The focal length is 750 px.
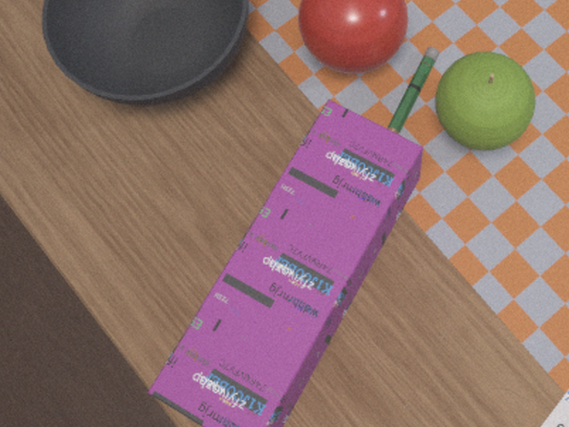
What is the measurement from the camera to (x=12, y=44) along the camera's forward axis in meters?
0.573

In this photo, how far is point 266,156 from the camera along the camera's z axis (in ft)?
1.718

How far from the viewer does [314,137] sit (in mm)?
450

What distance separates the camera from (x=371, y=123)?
1.467 feet

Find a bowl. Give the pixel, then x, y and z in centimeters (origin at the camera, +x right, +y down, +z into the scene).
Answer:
(146,12), at (-10.2, -15.0, 56.0)

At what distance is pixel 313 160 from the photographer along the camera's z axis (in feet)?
1.465

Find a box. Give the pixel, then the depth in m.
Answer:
(290,280), 0.431 m

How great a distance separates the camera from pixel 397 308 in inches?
19.12

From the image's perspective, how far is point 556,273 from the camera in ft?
1.560
